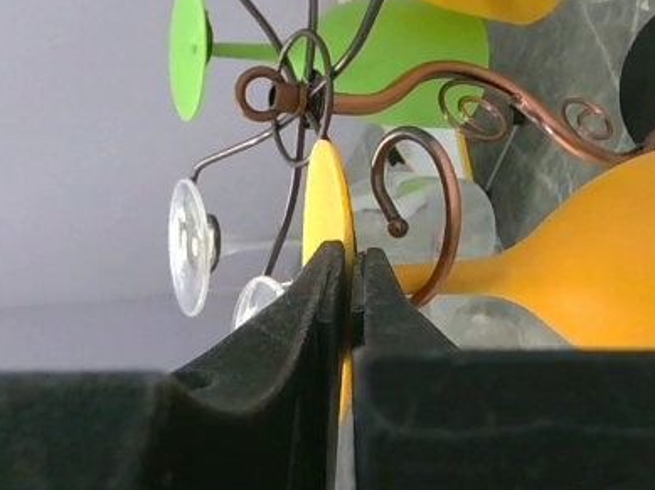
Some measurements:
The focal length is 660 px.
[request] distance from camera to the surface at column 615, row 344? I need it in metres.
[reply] 0.177 m.
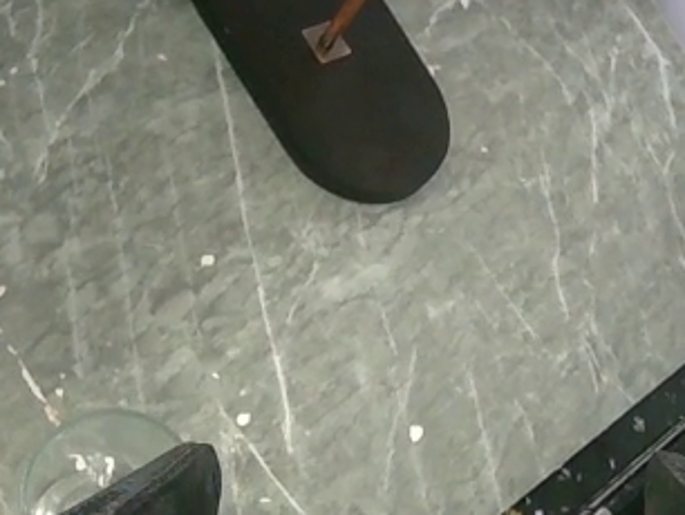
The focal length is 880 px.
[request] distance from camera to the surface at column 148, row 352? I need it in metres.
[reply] 0.484 m.
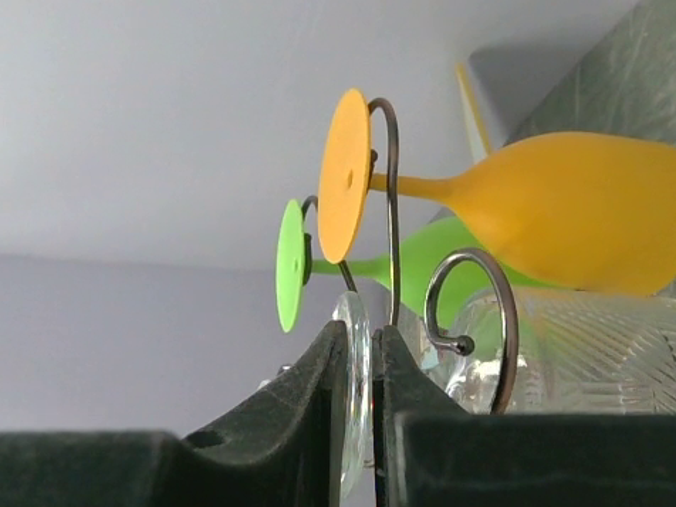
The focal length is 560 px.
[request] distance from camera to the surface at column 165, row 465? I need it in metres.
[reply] 0.040 m.
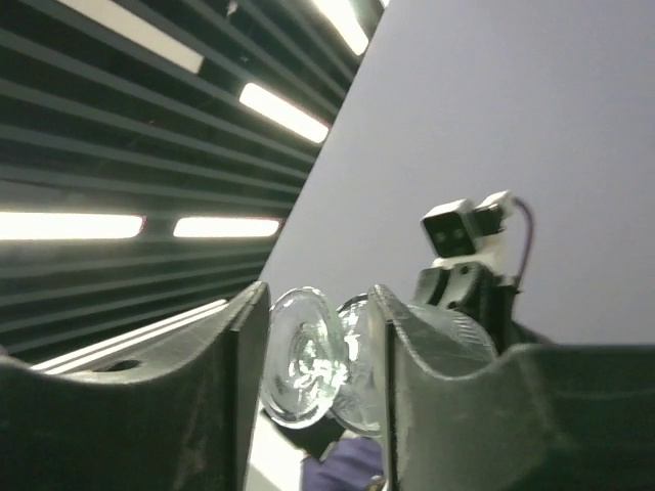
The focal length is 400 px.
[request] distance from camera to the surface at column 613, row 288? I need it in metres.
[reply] 0.656 m.
